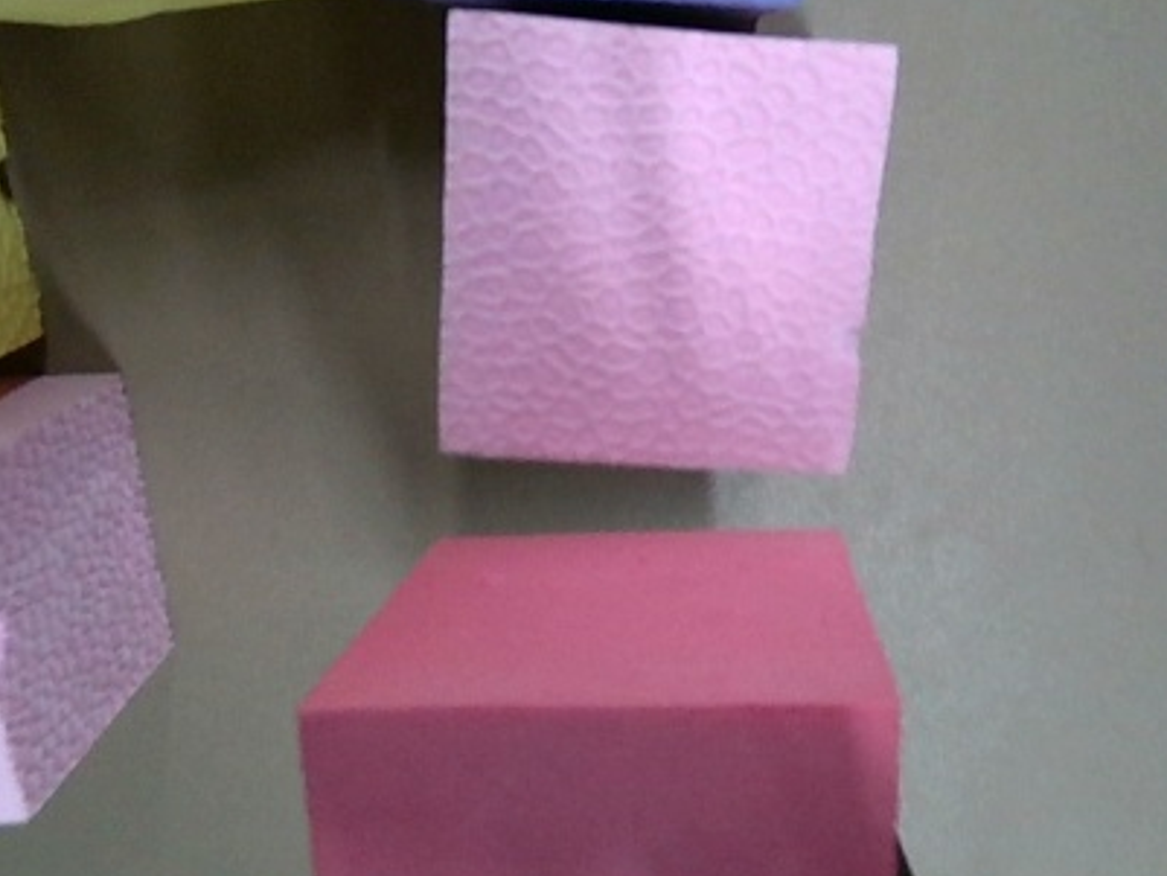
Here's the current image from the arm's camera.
Prompt: which is deeper the red cube at <595, 833> or the pink cube at <667, 234>
[1] the red cube
[2] the pink cube
Response: [2]

Prompt: Would you mind estimating how wide the pink cube at <667, 234> is?
[1] 42 millimeters
[2] 59 millimeters
Response: [2]

